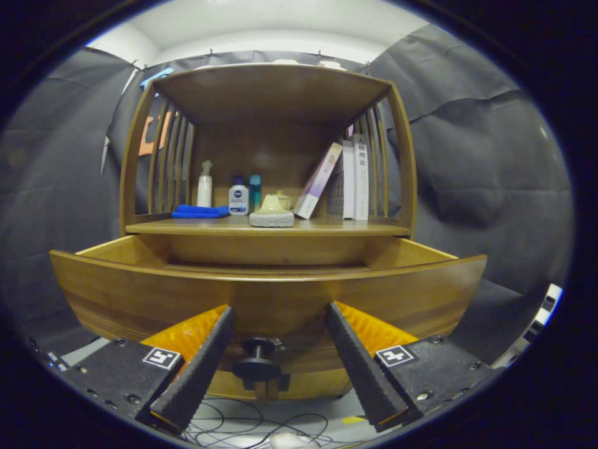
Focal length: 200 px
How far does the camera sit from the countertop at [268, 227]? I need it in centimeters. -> 30.5
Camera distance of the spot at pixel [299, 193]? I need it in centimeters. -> 64.6
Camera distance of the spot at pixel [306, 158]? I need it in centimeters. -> 63.6
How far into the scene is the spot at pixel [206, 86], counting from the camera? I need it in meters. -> 0.318
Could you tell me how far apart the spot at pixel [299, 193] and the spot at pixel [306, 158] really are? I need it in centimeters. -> 13.6
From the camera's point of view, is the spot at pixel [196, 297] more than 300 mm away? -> No.
